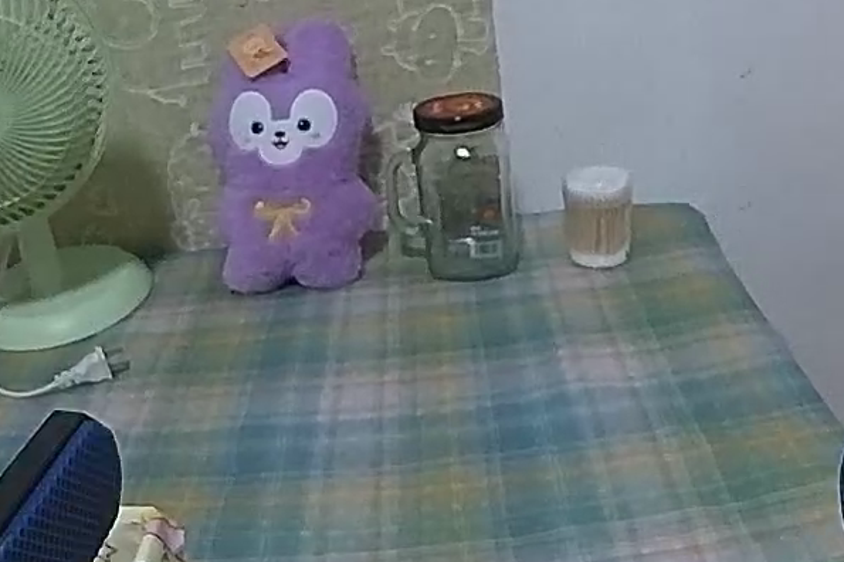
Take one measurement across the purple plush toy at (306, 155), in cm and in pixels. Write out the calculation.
Real size: about 12.0 cm
Edge pixels: (217, 163), (359, 151)
Size in the image = sqrt((359 - 217)^2 + (163 - 151)^2) = 143 px
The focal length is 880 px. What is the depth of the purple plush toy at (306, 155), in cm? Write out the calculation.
Depth = focal length * real size / size in the image = 880 * 12.0 / 143 = 73.8 cm
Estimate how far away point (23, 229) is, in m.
0.615
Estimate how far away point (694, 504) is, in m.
0.439
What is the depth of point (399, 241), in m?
0.790
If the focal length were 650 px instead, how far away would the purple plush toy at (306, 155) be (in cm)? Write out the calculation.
Depth = focal length * real size / size in the image = 650 * 12.0 / 143 = 54.5 cm
